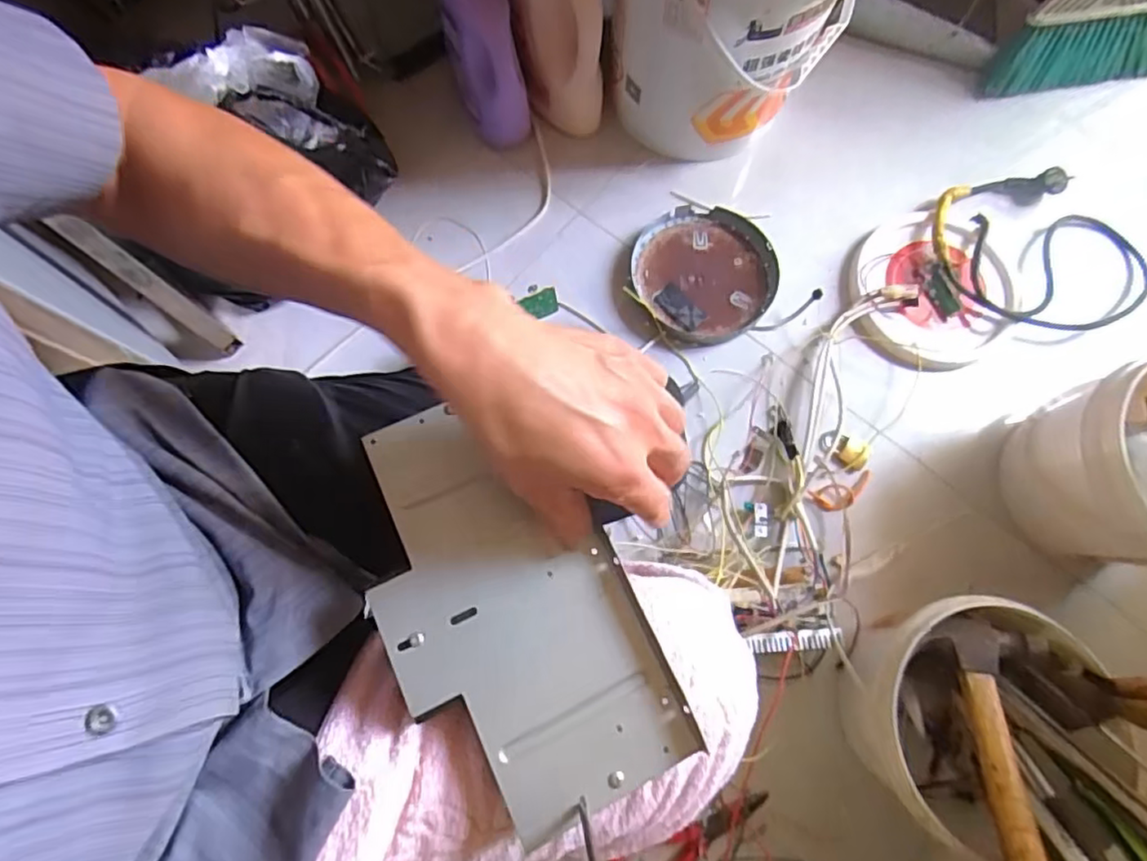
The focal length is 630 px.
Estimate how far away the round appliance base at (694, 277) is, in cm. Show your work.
Edge pixels: (627, 277), (779, 277)
True size: about 21.3 cm
Apparent size = 779 - 627 = 152 px
Distance = focal length * true size / apparent size = 630 * 21.3 / 152 = 88.3 cm
